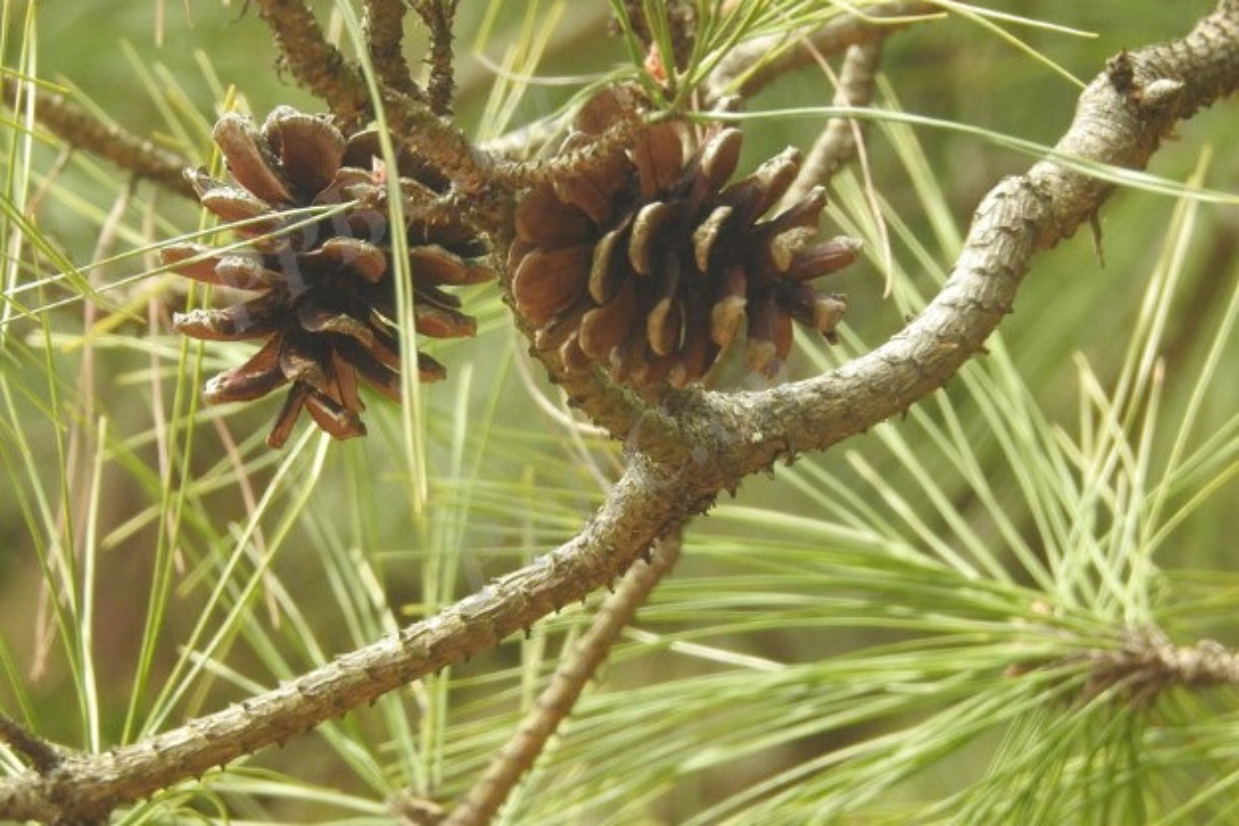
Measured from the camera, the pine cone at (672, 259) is 0.44 m away.
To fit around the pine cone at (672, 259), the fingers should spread 0.06 m.
